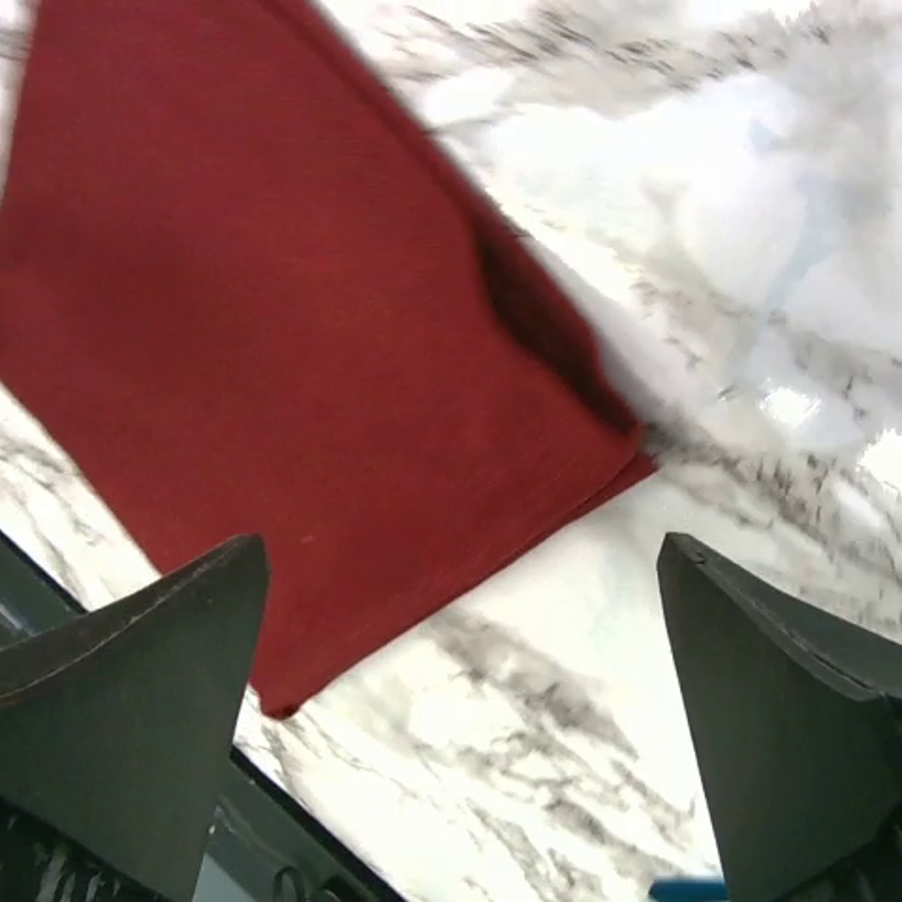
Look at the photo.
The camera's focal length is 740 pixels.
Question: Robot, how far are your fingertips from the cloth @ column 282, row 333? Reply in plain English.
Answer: Distance from the fingertips to the cloth @ column 282, row 333: 14.2 cm.

